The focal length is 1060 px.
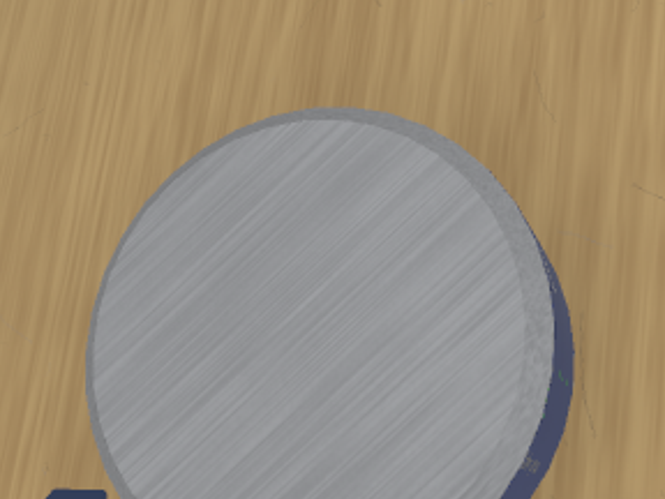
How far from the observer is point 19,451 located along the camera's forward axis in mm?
232

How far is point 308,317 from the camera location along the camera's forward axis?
179 millimetres

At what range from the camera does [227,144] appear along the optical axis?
0.193 metres

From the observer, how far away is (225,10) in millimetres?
243

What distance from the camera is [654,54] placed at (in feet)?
0.677

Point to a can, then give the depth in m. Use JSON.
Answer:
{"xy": [329, 356], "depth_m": 0.176}

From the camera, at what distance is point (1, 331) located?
241 millimetres

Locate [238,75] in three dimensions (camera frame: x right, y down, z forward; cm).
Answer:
(-2.1, -3.9, 23.7)

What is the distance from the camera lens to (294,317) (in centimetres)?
18.0

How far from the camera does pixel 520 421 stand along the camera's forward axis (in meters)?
0.164

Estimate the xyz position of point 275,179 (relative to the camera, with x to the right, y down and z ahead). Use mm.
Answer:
(-10, -12, 188)
